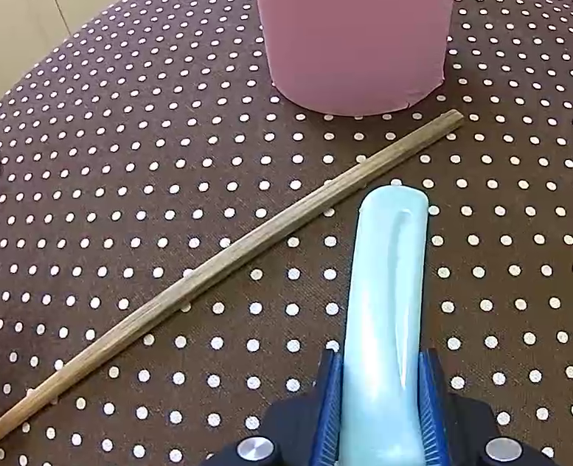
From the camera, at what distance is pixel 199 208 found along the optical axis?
0.585 feet

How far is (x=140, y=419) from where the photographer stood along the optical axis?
0.453 feet

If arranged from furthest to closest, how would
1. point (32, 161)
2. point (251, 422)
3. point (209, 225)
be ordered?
point (32, 161)
point (209, 225)
point (251, 422)

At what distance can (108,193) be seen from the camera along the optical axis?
0.191 metres

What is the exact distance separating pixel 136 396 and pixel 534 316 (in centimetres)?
13.7

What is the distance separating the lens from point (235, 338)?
0.148 meters

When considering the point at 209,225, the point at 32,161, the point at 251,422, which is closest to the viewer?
the point at 251,422

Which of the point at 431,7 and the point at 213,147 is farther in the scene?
the point at 213,147

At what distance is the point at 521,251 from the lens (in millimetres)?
147

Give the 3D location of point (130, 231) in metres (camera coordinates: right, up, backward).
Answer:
(-0.063, 0.001, -0.178)

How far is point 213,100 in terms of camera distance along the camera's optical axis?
211 mm

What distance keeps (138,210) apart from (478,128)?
0.482 ft

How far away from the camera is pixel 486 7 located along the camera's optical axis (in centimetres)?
22.8

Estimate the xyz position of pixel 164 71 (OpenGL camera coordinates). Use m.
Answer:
(-0.069, 0.087, -0.231)

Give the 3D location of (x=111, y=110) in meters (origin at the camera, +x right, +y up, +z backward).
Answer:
(-0.093, 0.063, -0.220)

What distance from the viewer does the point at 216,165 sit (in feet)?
0.618

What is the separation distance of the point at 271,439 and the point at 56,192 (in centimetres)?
16.9

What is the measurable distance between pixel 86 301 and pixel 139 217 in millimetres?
40

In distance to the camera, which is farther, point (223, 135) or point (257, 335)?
point (223, 135)

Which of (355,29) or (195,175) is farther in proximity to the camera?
(195,175)

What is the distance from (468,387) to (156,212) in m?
0.133

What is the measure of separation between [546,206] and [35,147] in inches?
9.77

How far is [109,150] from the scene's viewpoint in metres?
0.205
